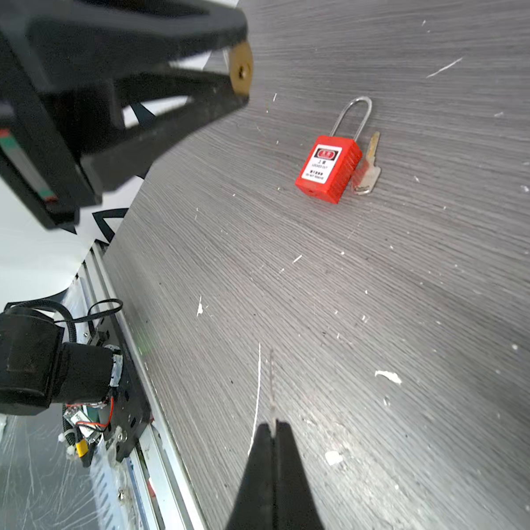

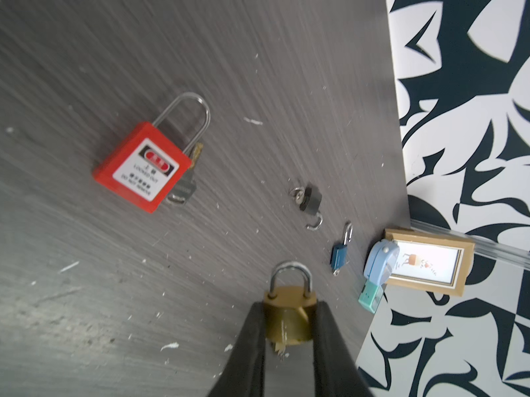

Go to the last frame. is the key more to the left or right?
left
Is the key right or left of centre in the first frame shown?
right
